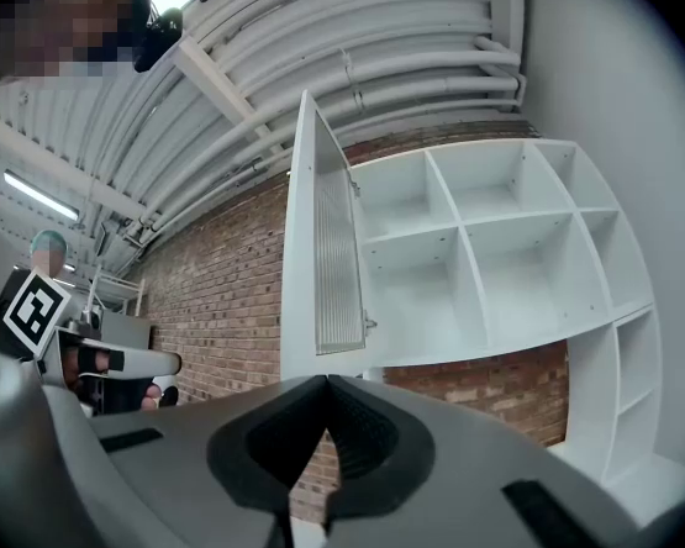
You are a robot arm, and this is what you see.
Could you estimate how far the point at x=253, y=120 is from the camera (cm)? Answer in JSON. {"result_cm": 86.1}
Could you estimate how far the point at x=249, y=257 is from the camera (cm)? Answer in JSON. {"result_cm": 108.1}
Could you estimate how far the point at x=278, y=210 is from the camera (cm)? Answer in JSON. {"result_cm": 113.8}
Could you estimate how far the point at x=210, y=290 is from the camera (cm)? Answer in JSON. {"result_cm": 112.3}
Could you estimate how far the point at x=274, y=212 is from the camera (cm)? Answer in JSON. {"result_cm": 114.3}
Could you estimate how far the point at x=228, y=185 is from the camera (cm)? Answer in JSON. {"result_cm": 126.0}
